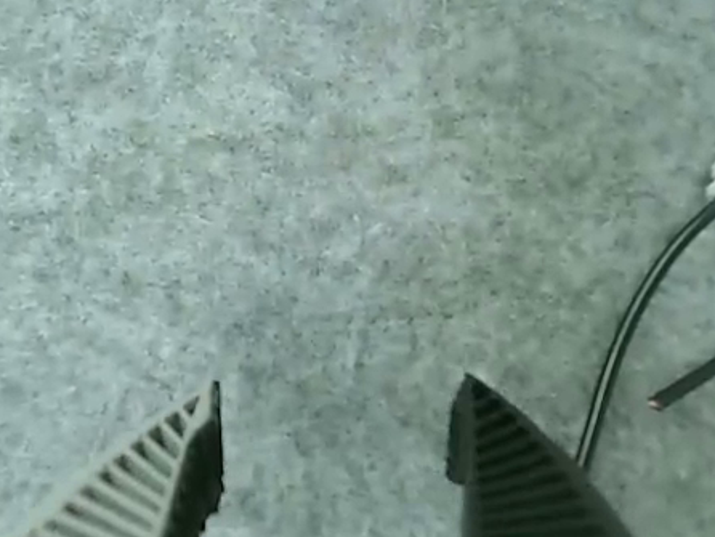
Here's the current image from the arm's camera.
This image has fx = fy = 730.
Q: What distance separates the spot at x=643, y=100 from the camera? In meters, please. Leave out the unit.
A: 0.172
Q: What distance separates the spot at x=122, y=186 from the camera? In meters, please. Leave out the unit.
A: 0.151
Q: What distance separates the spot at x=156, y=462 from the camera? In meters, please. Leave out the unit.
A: 0.100
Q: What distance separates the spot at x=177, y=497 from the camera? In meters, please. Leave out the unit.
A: 0.094
